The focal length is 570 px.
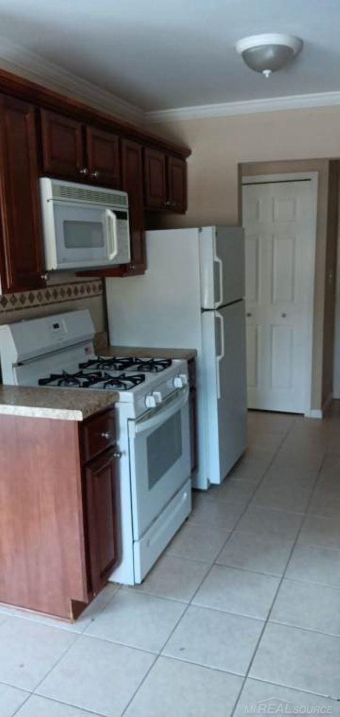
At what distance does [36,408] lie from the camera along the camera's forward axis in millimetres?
2162

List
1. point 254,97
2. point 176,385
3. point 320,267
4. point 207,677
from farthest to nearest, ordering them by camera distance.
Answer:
point 320,267 > point 254,97 > point 176,385 > point 207,677

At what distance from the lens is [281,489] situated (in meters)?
3.49

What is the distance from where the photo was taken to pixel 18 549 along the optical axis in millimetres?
2348

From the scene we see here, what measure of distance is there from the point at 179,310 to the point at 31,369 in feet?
3.40

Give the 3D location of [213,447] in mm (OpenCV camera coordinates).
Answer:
(260, 537, 3428)

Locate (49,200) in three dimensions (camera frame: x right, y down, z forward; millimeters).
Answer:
(-505, -659, 2383)

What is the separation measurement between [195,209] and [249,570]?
7.86ft

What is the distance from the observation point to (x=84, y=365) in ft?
9.93

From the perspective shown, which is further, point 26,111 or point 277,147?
point 277,147

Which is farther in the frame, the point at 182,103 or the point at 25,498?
the point at 182,103

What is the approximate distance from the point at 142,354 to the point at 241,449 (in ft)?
3.55

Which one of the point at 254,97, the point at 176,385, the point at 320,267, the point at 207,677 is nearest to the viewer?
the point at 207,677

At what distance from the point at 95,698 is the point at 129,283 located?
2.20 meters

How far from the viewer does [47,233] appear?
2410 millimetres

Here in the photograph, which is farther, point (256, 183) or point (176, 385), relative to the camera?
point (256, 183)

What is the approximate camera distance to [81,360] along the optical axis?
120 inches

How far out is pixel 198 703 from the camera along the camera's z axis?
1.89 meters

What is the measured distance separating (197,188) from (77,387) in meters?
1.98

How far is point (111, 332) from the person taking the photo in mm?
3553

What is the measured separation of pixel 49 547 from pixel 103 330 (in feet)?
5.22

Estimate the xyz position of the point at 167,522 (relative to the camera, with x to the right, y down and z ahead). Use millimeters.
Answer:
(-12, 818, 2842)

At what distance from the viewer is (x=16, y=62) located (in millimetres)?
2646
